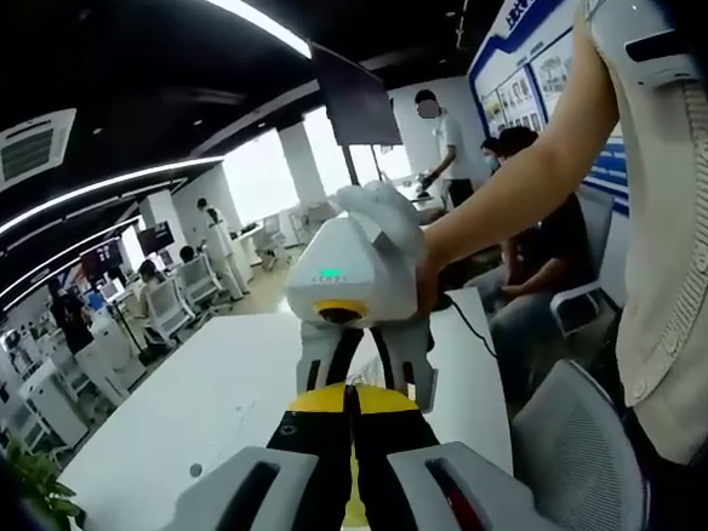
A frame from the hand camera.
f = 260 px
The spot at pixel x=226, y=330 is at a depth of nine hundred eighty-four millimetres.
In the depth comparison of the spot at pixel x=506, y=416 and the spot at pixel x=131, y=246, the closer one is the spot at pixel x=506, y=416.
The distance from the camera to the spot at pixel x=495, y=307 comes out to one thousand ninety-three millimetres.
Comparing the spot at pixel x=233, y=331 with the spot at pixel x=261, y=365, the object at greater depth is the spot at pixel x=233, y=331.
The distance separating the spot at pixel x=233, y=331 and the spot at pixel x=495, y=307 is roughly one thousand one hundred eighty-seven millimetres.
The depth at the spot at pixel x=199, y=420 is five hundred four millimetres.
The vector from the spot at pixel x=261, y=365 to the spot at pixel x=506, y=416 has a length of six hundred fifty-seven millimetres.
The spot at pixel x=226, y=330 and the spot at pixel x=131, y=246 are six thousand seven hundred seventy-four millimetres apart.
